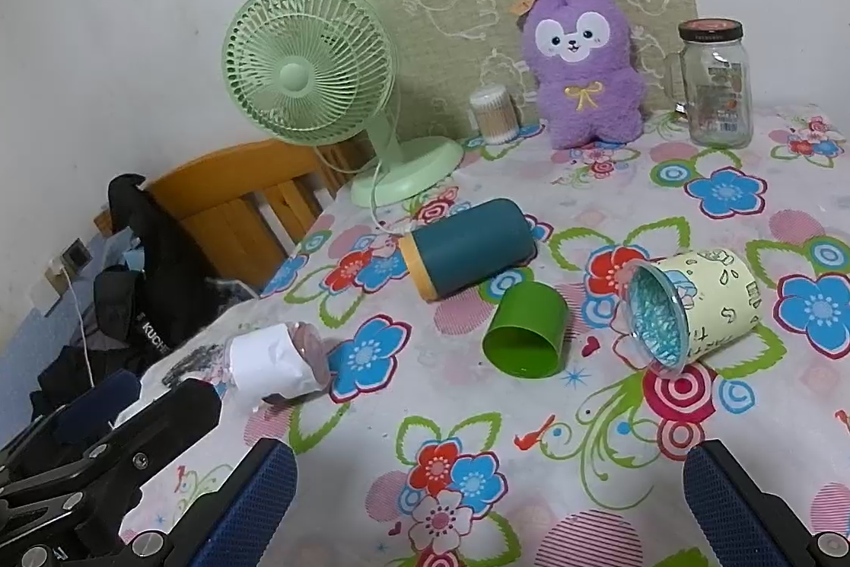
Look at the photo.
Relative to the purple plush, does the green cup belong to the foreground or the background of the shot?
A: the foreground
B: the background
A
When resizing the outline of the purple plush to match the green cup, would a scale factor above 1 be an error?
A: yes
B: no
A
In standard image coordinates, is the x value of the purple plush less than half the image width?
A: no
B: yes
A
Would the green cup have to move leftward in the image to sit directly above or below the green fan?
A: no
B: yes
B
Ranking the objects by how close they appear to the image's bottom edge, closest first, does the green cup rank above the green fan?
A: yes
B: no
A
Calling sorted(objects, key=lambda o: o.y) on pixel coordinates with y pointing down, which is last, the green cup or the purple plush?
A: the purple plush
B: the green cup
B
